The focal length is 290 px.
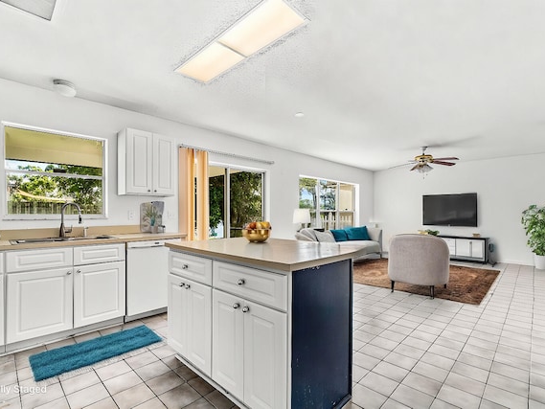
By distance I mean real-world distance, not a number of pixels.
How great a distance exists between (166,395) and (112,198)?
7.81 ft

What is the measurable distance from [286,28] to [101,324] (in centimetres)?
322

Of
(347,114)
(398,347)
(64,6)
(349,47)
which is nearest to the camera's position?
(64,6)

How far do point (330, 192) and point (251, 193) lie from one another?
2.88 meters

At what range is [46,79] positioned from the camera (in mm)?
2784

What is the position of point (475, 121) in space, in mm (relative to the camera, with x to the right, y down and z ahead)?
(2778, -1143, 4102)

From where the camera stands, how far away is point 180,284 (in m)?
2.21

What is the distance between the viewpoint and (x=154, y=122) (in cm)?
388

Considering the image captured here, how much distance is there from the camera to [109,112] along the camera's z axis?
11.4ft

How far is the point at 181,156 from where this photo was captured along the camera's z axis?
4109mm

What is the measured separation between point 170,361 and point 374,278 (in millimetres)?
3949

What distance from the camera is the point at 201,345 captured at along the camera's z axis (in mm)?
2010

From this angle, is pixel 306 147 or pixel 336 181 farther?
pixel 336 181

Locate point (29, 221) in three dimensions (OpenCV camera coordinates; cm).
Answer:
(-248, 17, 293)

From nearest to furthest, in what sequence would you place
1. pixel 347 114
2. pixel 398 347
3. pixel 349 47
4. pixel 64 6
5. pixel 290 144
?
pixel 64 6, pixel 349 47, pixel 398 347, pixel 347 114, pixel 290 144

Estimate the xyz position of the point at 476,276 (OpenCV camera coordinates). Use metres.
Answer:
(3.76, 1.32, 5.52)

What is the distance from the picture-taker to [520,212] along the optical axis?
6.70 meters

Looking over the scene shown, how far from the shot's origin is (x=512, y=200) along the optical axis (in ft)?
22.3

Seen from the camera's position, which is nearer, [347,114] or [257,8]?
[257,8]

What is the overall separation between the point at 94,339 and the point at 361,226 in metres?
6.49

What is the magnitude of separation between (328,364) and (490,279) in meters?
5.04

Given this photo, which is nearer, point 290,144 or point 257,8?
point 257,8

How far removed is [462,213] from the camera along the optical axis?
24.2 ft
